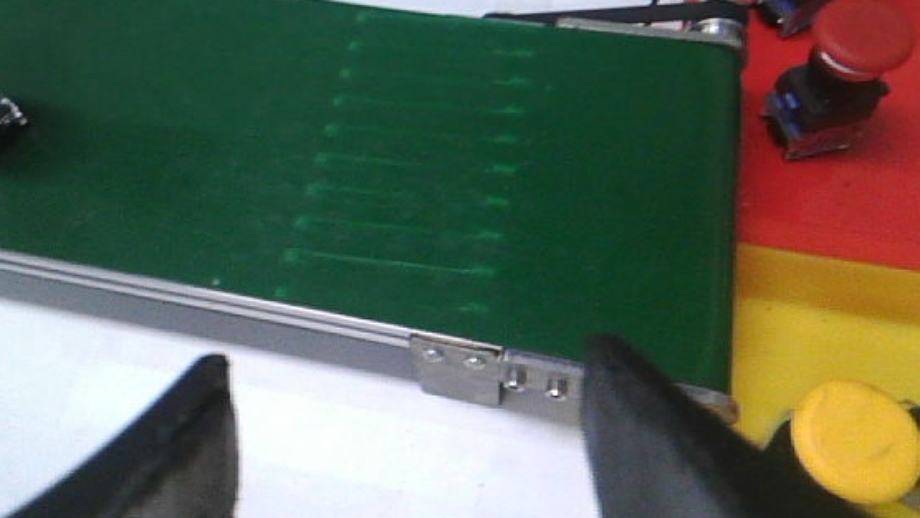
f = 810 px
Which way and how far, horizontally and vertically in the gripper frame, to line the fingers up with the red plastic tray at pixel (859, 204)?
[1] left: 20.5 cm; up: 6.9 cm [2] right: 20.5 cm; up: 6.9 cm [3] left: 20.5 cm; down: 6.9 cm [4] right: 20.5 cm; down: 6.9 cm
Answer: [4] right: 20.5 cm; down: 6.9 cm
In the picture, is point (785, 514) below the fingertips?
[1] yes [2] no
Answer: [1] yes
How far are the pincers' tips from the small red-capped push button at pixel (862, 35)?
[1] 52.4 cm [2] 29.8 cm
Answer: [2] 29.8 cm
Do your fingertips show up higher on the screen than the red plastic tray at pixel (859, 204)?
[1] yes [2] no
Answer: [2] no
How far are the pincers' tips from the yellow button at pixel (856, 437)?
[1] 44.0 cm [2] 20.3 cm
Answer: [2] 20.3 cm
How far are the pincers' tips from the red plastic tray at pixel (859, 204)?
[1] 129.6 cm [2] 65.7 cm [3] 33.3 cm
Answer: [3] 33.3 cm
